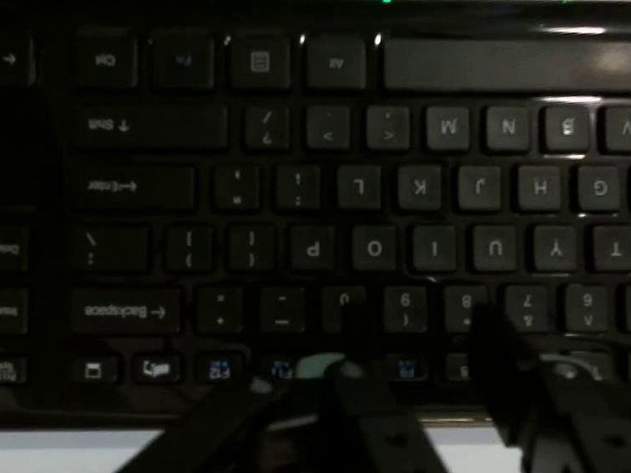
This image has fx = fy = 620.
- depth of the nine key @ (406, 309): 191 millimeters
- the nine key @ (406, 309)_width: 14 millimeters
